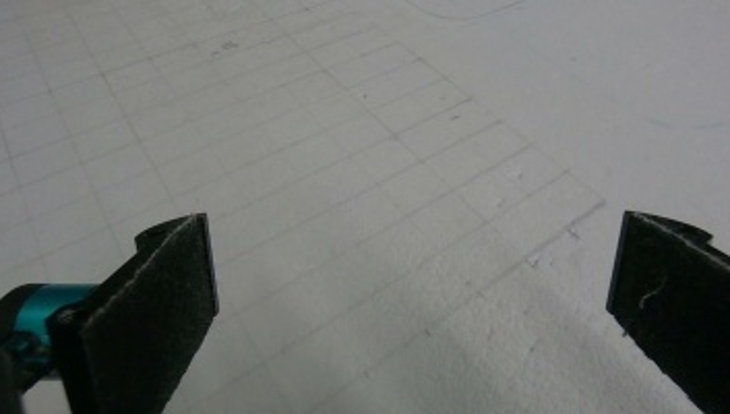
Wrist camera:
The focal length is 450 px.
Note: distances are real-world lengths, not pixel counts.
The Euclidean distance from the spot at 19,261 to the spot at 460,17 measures 250 millimetres.
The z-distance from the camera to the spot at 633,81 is 235 millimetres.
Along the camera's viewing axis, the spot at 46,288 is 70 millimetres out.
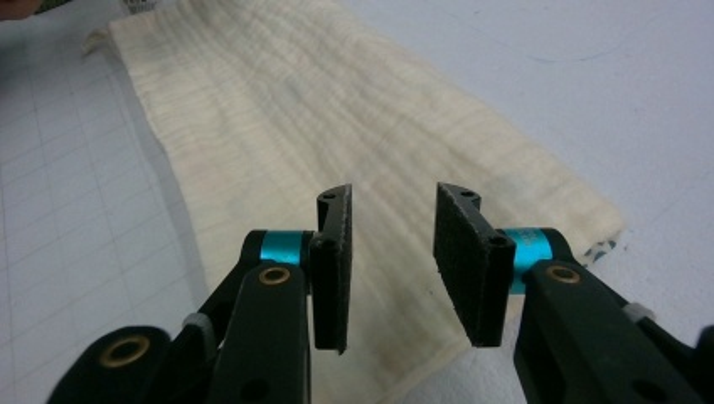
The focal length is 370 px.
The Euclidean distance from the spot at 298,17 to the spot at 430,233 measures 171 millimetres.
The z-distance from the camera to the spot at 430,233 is 143 millimetres.
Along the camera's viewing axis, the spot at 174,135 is 204 millimetres out.
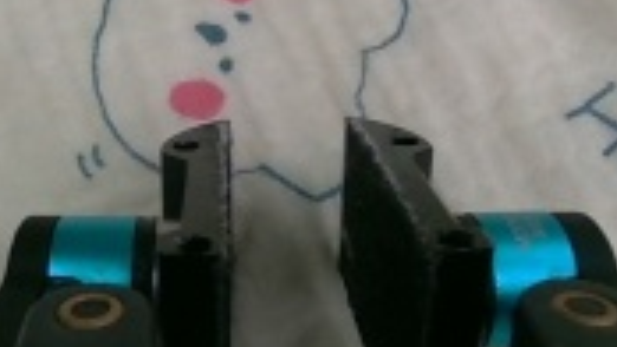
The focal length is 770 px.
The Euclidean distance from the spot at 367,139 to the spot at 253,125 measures 28 millimetres.
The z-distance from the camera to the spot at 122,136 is 106 millimetres.
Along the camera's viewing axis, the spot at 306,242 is 100 millimetres out.
